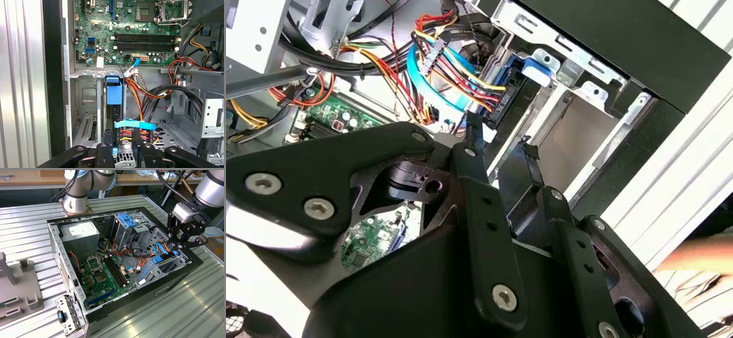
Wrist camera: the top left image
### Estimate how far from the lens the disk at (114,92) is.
roughly 19.8 cm

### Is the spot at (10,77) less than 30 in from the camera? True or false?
true

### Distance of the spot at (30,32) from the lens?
roughly 32.7 cm

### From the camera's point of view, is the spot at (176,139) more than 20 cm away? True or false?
true

